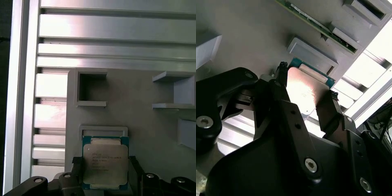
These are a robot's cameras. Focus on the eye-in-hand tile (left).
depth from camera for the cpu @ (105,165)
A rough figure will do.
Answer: 15 centimeters.
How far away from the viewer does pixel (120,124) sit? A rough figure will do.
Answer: 20 centimeters.
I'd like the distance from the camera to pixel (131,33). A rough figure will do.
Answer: 22 centimeters.
